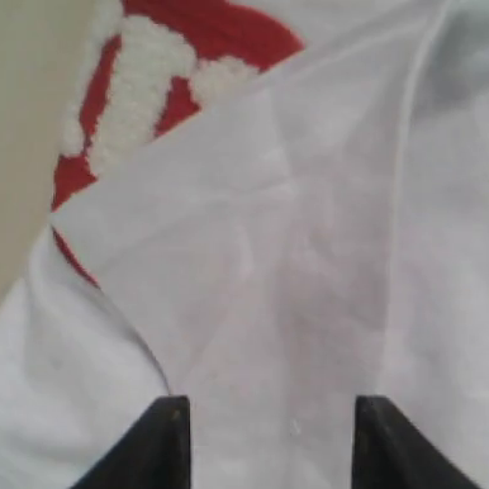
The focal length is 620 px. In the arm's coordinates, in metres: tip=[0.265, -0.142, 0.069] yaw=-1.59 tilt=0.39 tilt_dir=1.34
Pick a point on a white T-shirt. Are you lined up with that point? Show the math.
White T-shirt: at (281, 279)
Where the gripper would land: (337, 358)
Offset right in the image ≈ -0.015 m
Offset up in the image ≈ 0.019 m
Image right, in the arm's axes = (cos(yaw), sin(yaw)) = (cos(-1.59), sin(-1.59)) = (-0.019, -1.000)
Image up, in the arm's axes = (-sin(yaw), cos(yaw)) = (1.000, -0.019)
Move = offset right × image right + offset up × image up = -0.015 × (-0.019, -1.000) + 0.019 × (1.000, -0.019) = (0.019, 0.015) m
New position = tip + move = (0.265, -0.142) + (0.019, 0.015) = (0.284, -0.127) m
Distance to move = √(0.019² + 0.015²) = 0.024 m
Lined up (within 0.02 m)? 0.024 ≥ 0.02, so no
